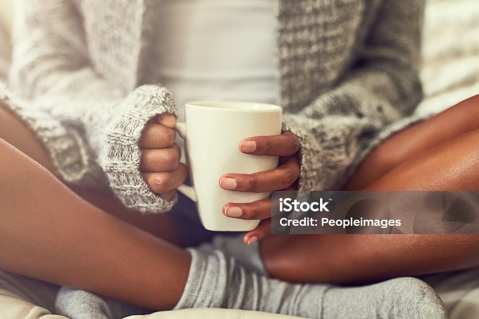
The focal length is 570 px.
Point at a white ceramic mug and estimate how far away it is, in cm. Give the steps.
Location: (224, 155)
Edge pixels: (213, 229), (233, 102)
Size in pixels = √((233 - 213)² + (229 - 102)²) = 129 px
Actual size ≈ 10.9 cm
Distance from the camera = focal length × actual size / size in pixels = 570 × 10.9 / 129 = 48.2 cm
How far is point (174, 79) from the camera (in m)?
0.71
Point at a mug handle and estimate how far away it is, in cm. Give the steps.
Location: (183, 187)
Edge pixels: (180, 122), (190, 199)
Size in pixels = √((190 - 180)² + (199 - 122)²) = 78 px
Actual size ≈ 7.1 cm
Distance from the camera = focal length × actual size / size in pixels = 570 × 7.1 / 78 = 51.9 cm
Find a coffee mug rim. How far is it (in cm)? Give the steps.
Location: (244, 110)
Edge pixels: (186, 103), (282, 109)
Size in pixels = √((282 - 186)² + (109 - 103)²) = 96 px
Actual size ≈ 8.4 cm
Distance from the camera = focal length × actual size / size in pixels = 570 × 8.4 / 96 = 49.9 cm
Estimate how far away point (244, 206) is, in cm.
49.2
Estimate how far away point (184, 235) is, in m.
0.65
